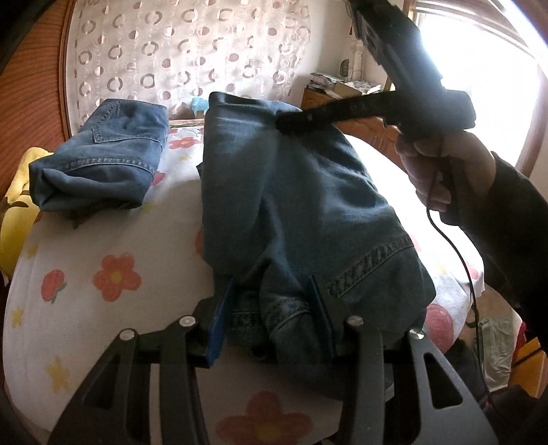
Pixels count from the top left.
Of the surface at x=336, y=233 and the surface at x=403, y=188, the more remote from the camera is the surface at x=403, y=188.
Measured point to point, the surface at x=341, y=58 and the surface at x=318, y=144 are 254.1 centimeters apart.
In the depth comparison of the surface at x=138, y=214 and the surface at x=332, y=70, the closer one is the surface at x=138, y=214.
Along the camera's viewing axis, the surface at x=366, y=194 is 14.5 centimeters out.
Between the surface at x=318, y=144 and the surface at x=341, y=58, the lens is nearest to the surface at x=318, y=144.
